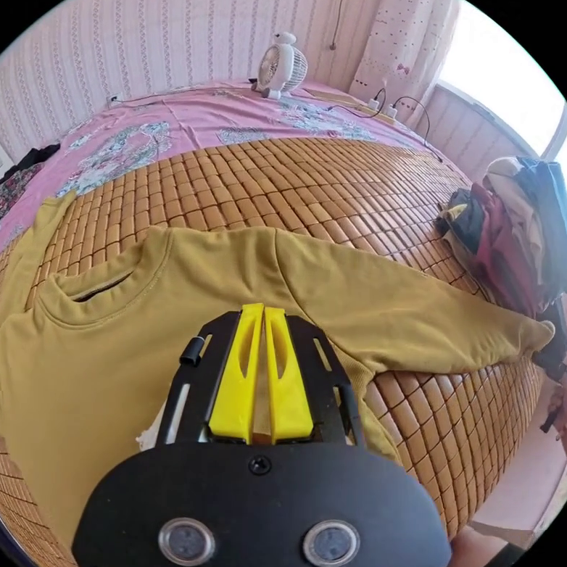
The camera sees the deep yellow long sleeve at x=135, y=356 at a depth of 16 centimeters.
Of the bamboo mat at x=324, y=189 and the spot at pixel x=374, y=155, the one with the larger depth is the spot at pixel x=374, y=155.
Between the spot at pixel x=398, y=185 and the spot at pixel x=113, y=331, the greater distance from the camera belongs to the spot at pixel x=398, y=185.
